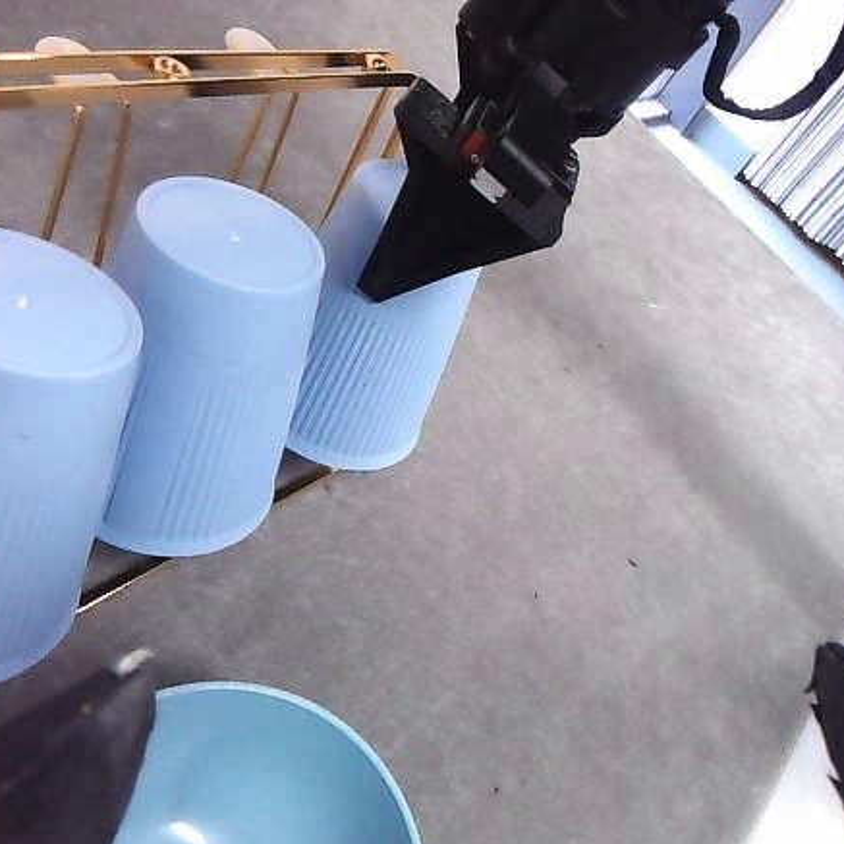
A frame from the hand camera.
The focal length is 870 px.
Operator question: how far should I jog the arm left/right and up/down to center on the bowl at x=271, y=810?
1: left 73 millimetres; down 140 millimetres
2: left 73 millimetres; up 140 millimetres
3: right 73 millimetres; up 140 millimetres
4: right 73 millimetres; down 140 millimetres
1
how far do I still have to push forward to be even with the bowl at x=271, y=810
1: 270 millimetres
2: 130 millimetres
2
